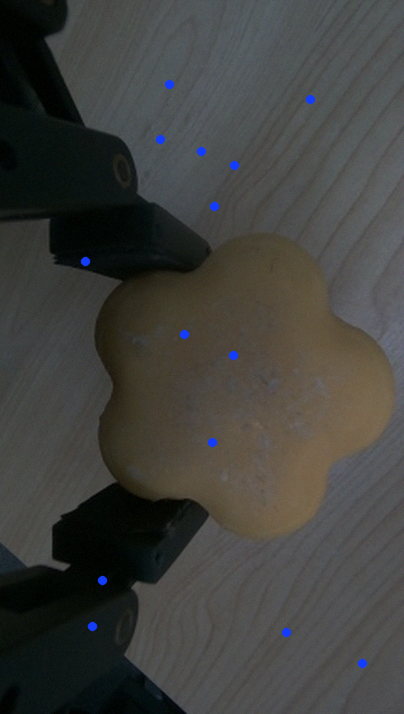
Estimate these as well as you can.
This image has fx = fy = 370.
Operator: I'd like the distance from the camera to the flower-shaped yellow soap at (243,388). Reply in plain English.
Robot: Relative to the camera, the flower-shaped yellow soap at (243,388) sits at a depth of 69 millimetres.
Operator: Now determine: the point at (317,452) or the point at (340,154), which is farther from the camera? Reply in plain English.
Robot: Of the point at (317,452) and the point at (340,154), the one with the larger depth is the point at (340,154).
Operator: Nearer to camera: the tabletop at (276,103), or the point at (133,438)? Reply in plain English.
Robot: Of the tabletop at (276,103) and the point at (133,438), the one in front from the camera's view is the point at (133,438).
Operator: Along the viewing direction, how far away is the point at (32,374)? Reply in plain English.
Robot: Judging by eye, the point at (32,374) is 176 millimetres from the camera.
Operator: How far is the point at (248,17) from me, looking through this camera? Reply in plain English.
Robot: From the viewpoint of this photo, the point at (248,17) is 139 millimetres away.
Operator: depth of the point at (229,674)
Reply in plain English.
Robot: From the lens, the point at (229,674) is about 166 millimetres away.
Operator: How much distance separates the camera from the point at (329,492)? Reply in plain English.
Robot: The point at (329,492) has a depth from the camera of 150 millimetres.
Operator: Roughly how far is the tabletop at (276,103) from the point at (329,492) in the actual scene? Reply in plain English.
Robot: The actual distance between the tabletop at (276,103) and the point at (329,492) is close to 155 millimetres.
